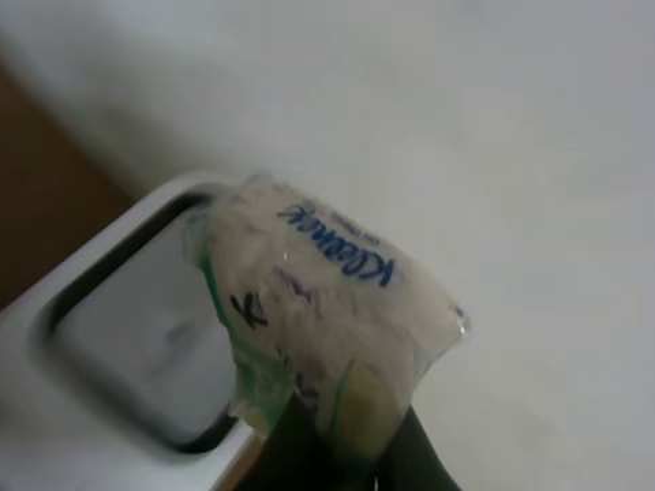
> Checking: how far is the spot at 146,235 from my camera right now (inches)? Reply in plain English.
Measured from the camera, the spot at 146,235 is 6.6 in away.
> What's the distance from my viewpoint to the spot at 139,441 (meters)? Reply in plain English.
From where the picture was taken, the spot at 139,441 is about 0.144 m away.
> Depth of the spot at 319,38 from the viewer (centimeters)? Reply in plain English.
The spot at 319,38 lies at roughly 18.9 cm from the camera.
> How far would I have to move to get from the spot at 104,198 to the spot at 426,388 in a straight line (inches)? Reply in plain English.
The distance from the spot at 104,198 to the spot at 426,388 is 8.3 in.
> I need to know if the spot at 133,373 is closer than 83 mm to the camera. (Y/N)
N
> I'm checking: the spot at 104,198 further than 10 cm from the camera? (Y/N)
Y
